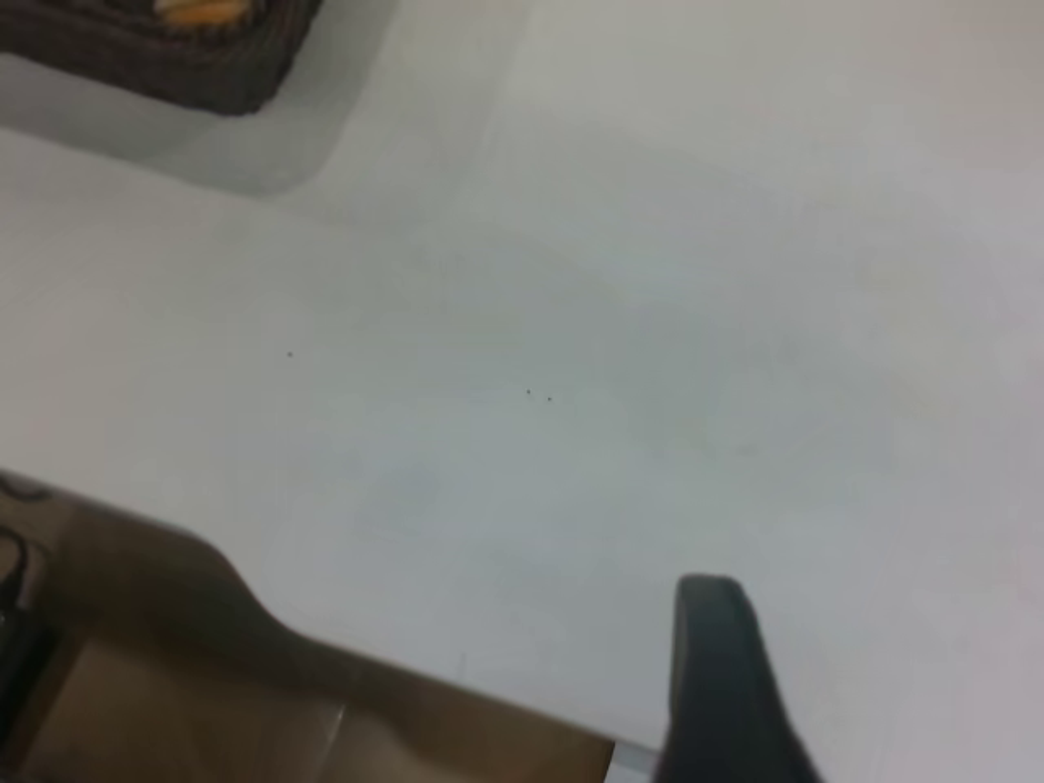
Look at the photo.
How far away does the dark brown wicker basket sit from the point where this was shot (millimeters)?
415 millimetres.
